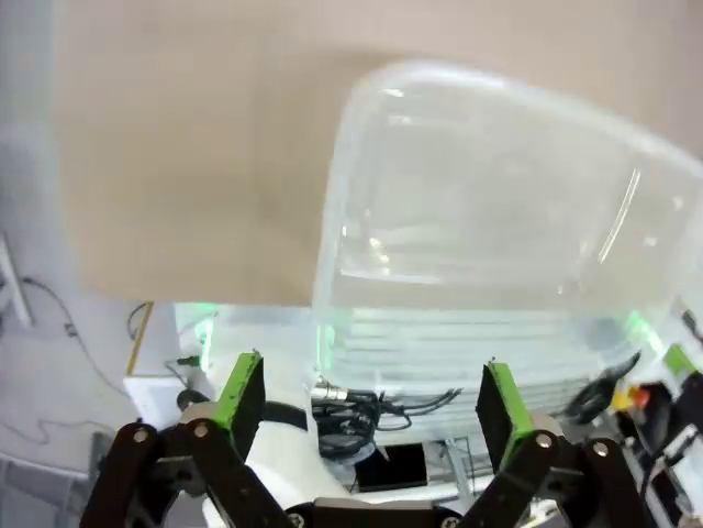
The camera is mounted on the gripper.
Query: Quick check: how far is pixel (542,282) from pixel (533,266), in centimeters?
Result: Somewhere around 2.7 cm.
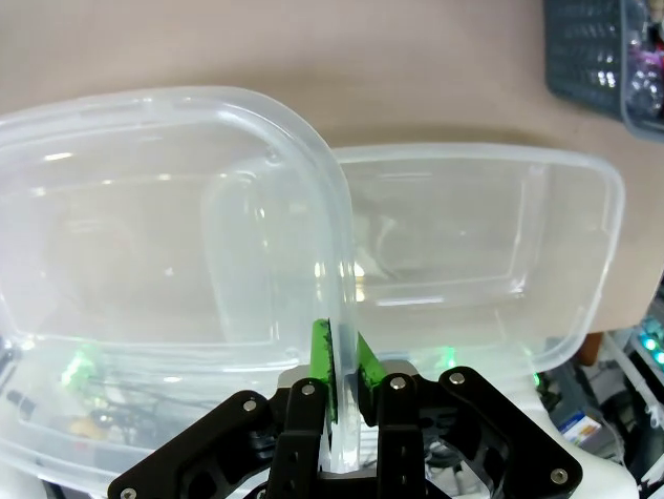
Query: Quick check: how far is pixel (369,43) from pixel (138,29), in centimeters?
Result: Somewhere around 20.3 cm.
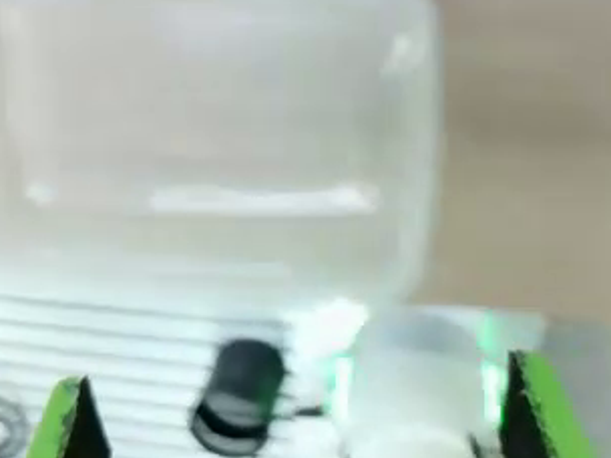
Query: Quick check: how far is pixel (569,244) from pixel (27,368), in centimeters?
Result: Somewhere around 60.5 cm.
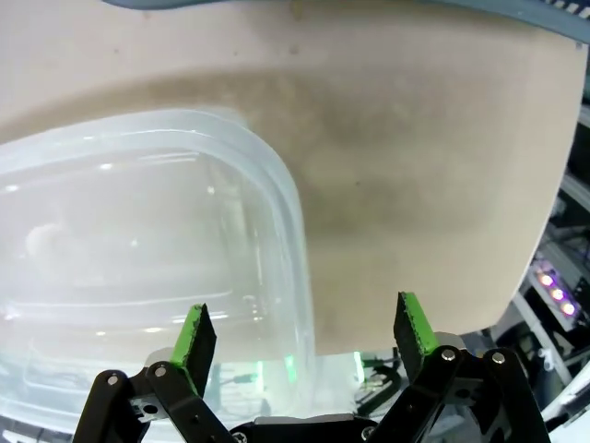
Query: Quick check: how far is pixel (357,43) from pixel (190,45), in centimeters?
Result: Somewhere around 8.7 cm.
